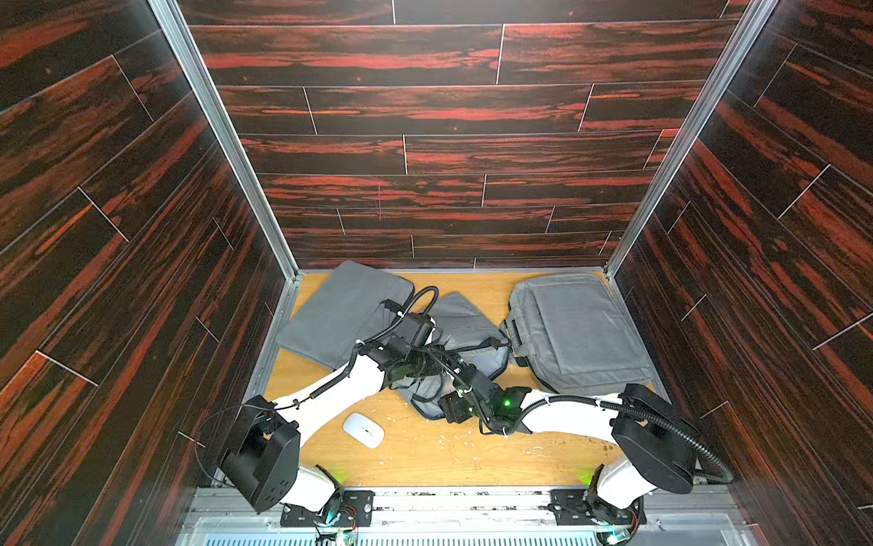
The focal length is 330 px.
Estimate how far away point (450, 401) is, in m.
0.764
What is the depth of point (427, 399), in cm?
82.1
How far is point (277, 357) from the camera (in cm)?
100.1
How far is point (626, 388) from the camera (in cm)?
49.4
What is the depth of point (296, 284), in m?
1.209
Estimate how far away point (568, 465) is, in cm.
81.4
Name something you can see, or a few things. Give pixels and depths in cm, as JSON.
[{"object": "aluminium front rail", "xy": [516, 509], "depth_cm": 76.1}]
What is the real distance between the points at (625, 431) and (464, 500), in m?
0.473
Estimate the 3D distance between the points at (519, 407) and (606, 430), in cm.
16.5
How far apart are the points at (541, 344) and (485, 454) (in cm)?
33.9
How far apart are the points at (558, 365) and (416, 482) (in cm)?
47.0
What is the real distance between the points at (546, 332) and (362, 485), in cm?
63.2
